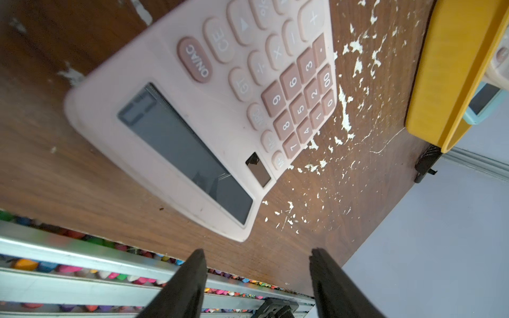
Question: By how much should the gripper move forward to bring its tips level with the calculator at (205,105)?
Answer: ~2.4 cm

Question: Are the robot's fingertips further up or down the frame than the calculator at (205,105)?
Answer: down

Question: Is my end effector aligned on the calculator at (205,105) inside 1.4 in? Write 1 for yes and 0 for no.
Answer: 0

